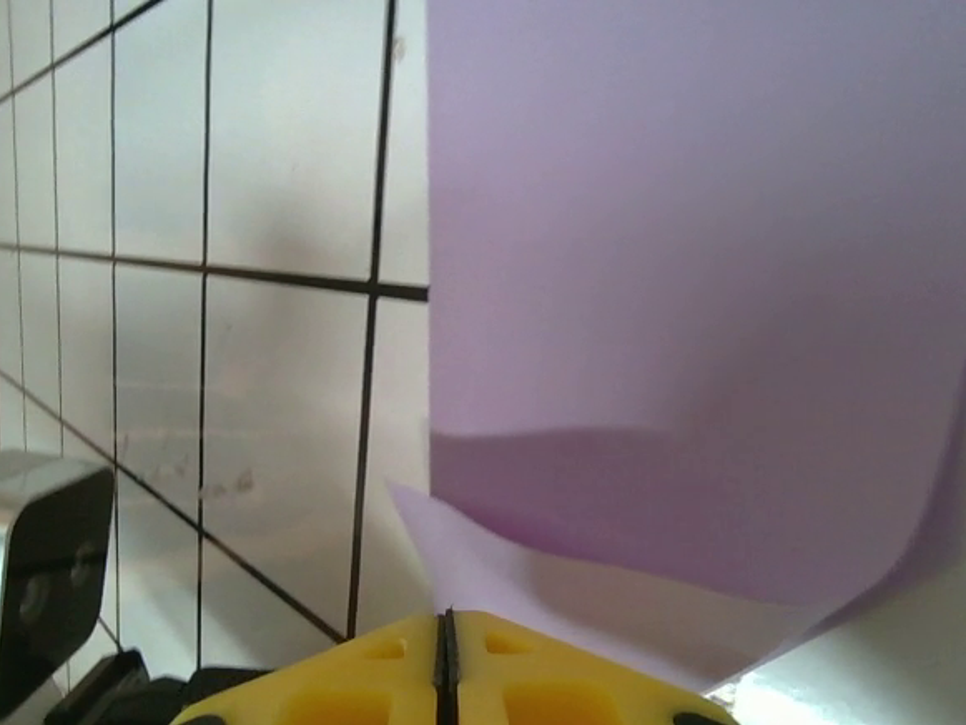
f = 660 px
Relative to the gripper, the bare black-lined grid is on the left.
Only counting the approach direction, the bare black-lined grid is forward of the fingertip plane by 9.4 cm.
